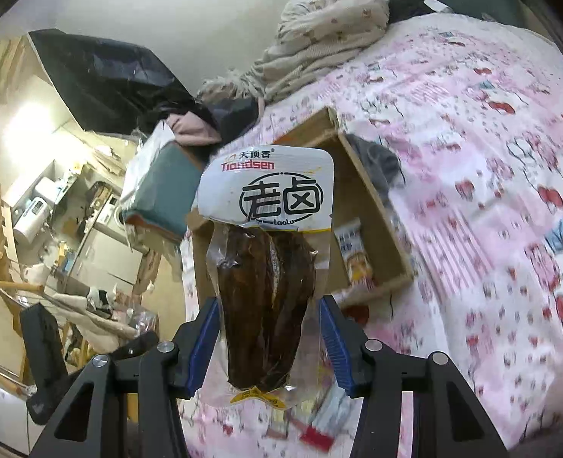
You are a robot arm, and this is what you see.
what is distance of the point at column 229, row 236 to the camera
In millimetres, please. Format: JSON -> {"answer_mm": 121}
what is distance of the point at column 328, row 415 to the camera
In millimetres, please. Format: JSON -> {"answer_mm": 208}
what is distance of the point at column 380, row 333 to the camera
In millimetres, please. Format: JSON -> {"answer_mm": 249}
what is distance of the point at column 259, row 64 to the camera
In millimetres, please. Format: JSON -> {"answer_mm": 991}
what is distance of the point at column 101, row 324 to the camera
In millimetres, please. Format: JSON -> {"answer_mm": 1122}
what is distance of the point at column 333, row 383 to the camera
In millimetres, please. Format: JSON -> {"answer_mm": 236}
